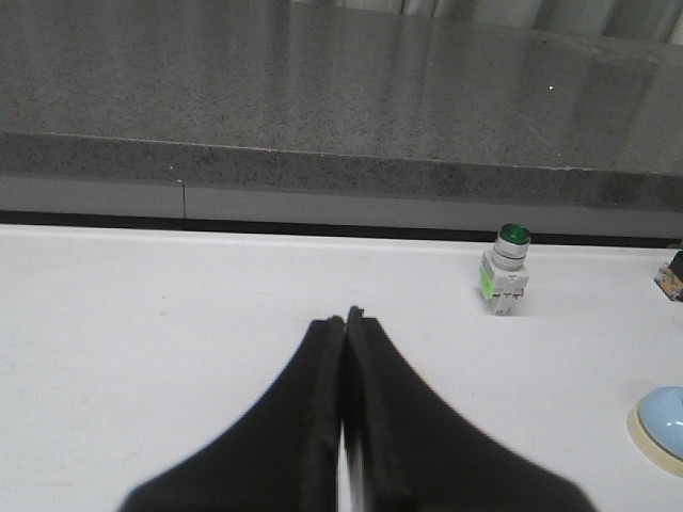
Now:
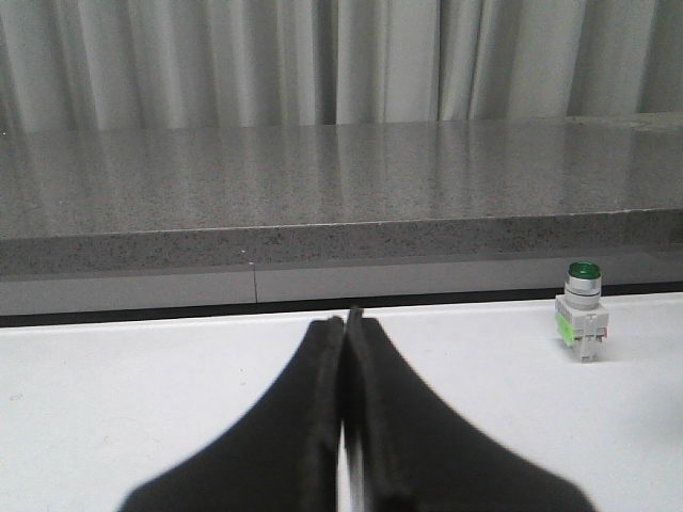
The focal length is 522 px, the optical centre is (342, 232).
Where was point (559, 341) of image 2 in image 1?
[478, 290]
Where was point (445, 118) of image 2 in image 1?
[409, 12]
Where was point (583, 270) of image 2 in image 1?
[513, 234]
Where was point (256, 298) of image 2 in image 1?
[183, 214]
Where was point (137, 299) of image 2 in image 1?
[50, 203]
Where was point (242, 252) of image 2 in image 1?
[170, 168]
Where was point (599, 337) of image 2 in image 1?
[515, 296]
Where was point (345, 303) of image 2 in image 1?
[278, 228]
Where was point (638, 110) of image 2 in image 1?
[604, 29]
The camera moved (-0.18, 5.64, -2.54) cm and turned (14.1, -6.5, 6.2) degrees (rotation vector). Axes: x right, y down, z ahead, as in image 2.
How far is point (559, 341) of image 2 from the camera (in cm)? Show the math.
In image 1: (478, 290)
Lens distortion: small
Corrected for the turn = (478, 290) rotated by (-14.1, 6.5, -6.2) degrees = (567, 411)
Disparity in y = 411 - 341 = 70 px
Pixels from centre = 411 - 232 = 179 px
Depth = (focal length * move down - pixels from centre * move ahead) / disparity = (522 * 5.64 - 179 * (-2.54)) / 70 = (2944.08 - (-454.66)) / 70 = 3398.74 / 70 = 48.6 cm
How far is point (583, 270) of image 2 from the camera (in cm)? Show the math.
In image 1: (513, 234)
Lens distortion: small
Corrected for the turn = (513, 234) rotated by (-14.1, 6.5, -6.2) degrees = (594, 345)
Disparity in y = 345 - 270 = 75 px
Pixels from centre = 345 - 232 = 113 px
Depth = (focal length * move down - pixels from centre * move ahead) / disparity = (522 * 5.64 - 113 * (-2.54)) / 75 = (2944.08 - (-287.02)) / 75 = 3231.1 / 75 = 43.1 cm
